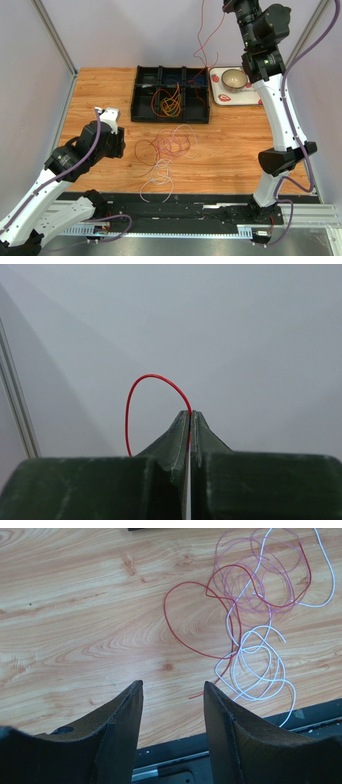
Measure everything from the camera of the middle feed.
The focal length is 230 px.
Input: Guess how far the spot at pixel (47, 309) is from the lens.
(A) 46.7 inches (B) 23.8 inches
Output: (B)
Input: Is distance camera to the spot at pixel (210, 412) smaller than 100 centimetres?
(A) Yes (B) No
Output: (A)
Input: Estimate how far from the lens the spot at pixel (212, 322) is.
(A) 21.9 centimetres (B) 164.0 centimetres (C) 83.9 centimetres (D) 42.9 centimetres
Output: (D)
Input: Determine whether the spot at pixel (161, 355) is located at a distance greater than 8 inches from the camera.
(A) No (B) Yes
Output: (B)
